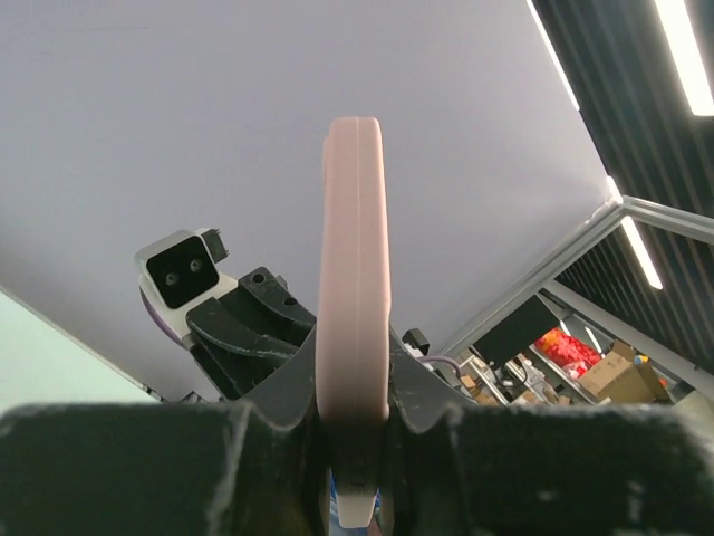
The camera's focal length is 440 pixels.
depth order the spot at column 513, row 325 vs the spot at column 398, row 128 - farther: The spot at column 513, row 325
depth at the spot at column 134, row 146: 0.663 meters
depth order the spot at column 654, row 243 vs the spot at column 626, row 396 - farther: The spot at column 626, row 396
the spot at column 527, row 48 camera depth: 0.762 meters
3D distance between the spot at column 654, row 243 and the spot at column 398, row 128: 3.249 meters
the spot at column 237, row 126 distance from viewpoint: 0.688 meters
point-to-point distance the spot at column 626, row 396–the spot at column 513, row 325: 3.784 meters
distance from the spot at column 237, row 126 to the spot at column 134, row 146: 0.158 meters
